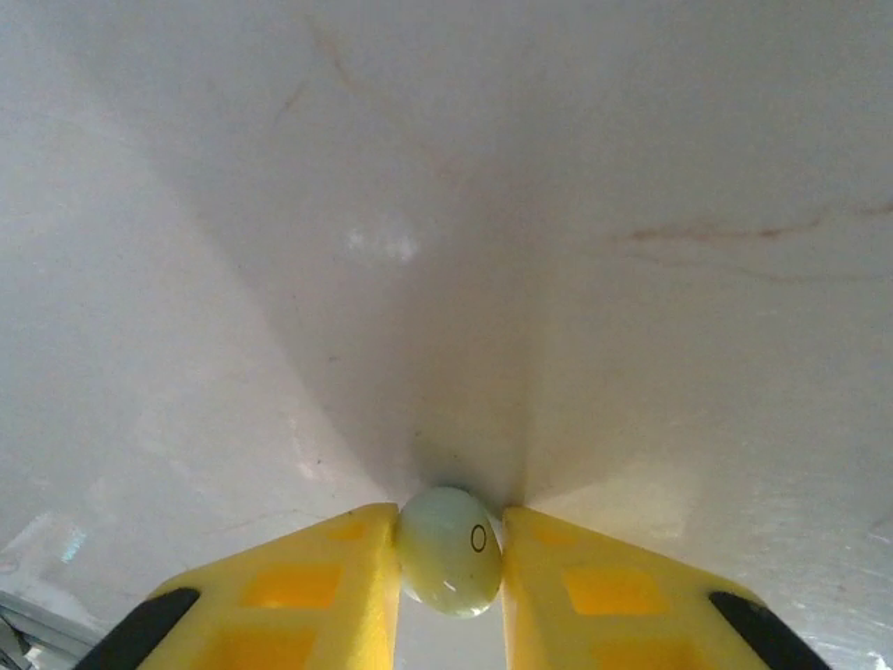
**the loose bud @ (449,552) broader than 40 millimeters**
no

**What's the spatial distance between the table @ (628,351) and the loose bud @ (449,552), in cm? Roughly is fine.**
Somewhere around 4 centimeters.

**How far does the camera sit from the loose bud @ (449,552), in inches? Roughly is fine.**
Its depth is about 3 inches.

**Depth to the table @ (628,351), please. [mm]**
I'd say 64 millimeters.

